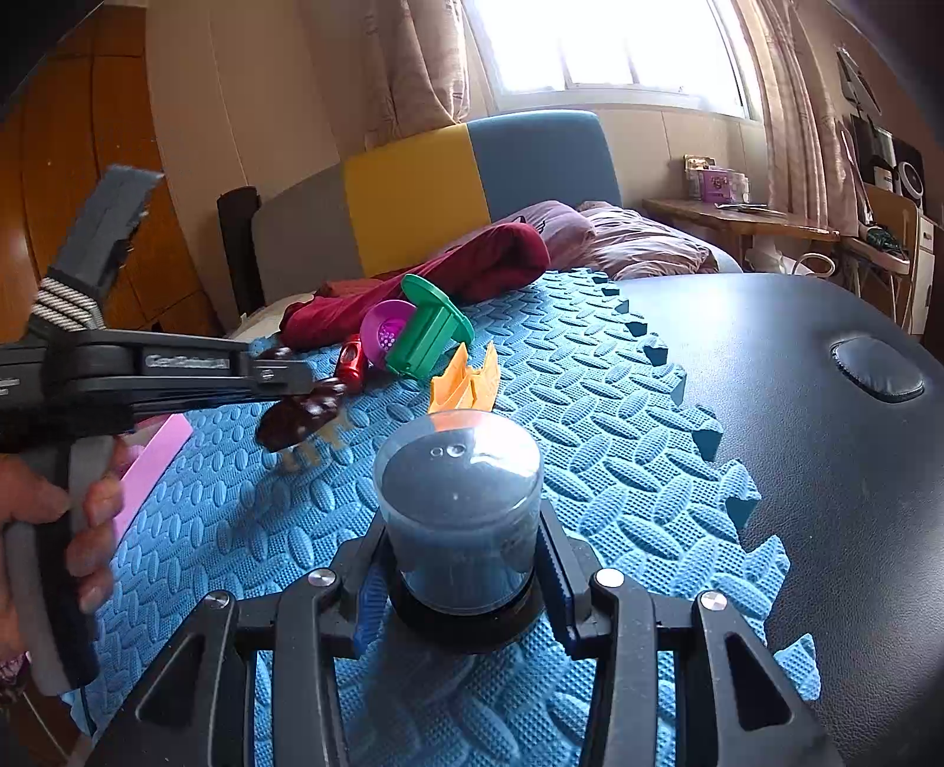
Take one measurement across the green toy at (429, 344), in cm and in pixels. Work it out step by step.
Physical size ≈ 6.3 cm
Endpoints: (423, 378), (441, 290)
Size in the image = √((441 − 423)² + (378 − 290)²) = 90 px
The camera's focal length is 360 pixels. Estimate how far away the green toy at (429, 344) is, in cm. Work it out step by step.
Distance = focal length × physical size / size in the image = 360 × 6.3 / 90 = 25.2 cm
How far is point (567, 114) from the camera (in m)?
0.719
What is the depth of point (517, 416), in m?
0.204
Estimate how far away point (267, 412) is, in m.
0.188
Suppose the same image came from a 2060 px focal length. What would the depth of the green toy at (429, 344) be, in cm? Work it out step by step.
Distance = focal length × physical size / size in the image = 2060 × 6.3 / 90 = 144.2 cm
